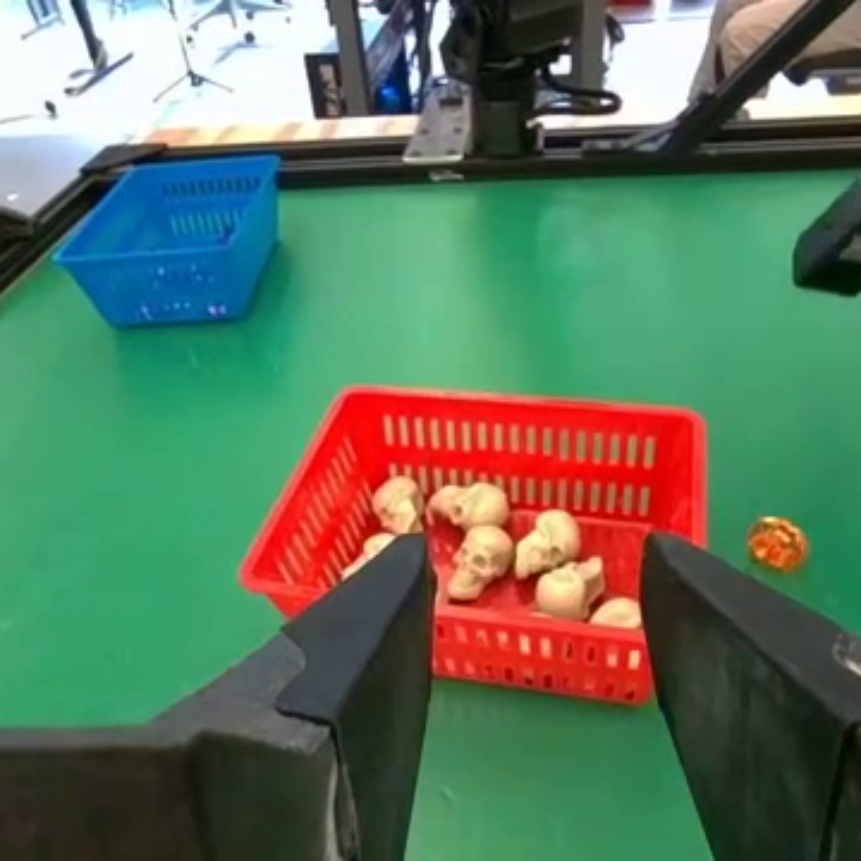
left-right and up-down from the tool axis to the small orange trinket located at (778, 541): 115 mm to the right, 89 mm down.
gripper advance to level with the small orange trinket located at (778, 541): 181 mm.
